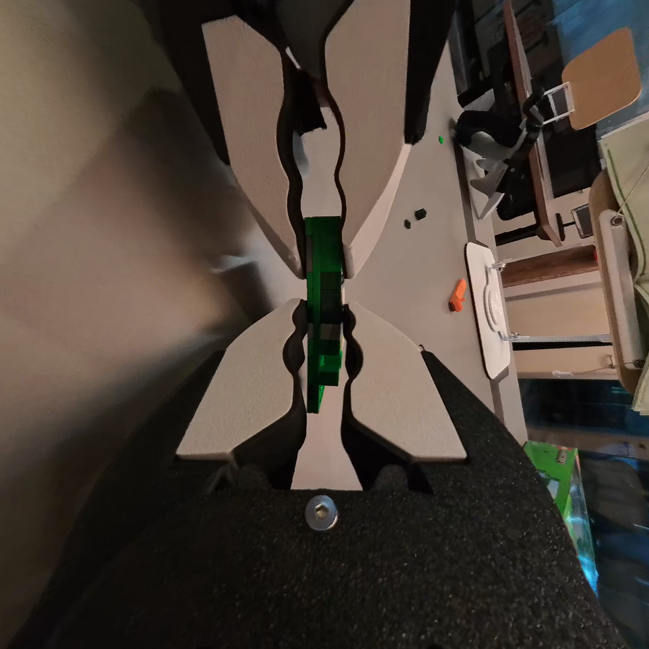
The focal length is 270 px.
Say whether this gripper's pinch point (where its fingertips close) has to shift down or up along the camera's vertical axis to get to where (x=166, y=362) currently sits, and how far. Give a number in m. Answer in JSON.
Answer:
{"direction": "down", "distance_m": 0.027}

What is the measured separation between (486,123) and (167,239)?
21.02 inches

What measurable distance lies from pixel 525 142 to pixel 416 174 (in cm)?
23.7

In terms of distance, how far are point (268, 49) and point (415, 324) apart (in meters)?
0.25

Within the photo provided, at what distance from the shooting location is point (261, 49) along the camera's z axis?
90mm

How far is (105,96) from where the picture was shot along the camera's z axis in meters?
0.12

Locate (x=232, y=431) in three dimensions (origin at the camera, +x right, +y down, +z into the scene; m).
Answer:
(-0.023, 0.026, 0.067)

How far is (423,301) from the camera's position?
311 mm

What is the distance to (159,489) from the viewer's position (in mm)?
56

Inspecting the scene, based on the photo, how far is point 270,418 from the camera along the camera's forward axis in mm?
70

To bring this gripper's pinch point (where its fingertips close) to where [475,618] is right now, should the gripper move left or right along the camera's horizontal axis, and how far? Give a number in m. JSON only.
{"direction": "right", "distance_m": 0.021}

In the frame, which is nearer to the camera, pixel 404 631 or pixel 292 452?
pixel 404 631

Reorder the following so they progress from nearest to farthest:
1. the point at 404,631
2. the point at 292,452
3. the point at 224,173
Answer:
the point at 404,631
the point at 292,452
the point at 224,173

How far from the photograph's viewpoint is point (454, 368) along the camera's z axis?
1.145 feet

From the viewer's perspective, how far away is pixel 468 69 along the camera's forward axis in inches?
145.67

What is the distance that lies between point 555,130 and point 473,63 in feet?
8.15

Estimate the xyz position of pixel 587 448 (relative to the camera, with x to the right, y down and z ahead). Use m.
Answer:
(2.753, 1.301, 2.852)

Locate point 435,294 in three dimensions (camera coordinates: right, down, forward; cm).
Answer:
(13.7, -3.6, 33.6)

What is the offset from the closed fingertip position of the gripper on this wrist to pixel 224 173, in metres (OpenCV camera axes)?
(-0.057, -0.076, 0.011)

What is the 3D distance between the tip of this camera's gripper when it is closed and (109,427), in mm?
104

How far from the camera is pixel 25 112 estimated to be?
100 millimetres

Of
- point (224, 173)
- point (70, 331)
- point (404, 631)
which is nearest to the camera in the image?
point (404, 631)

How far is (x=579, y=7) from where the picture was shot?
2.92 meters

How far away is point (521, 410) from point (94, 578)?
0.69m

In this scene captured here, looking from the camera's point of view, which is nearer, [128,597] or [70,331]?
[128,597]

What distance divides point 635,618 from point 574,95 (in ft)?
12.80

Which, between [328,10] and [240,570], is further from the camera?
[328,10]
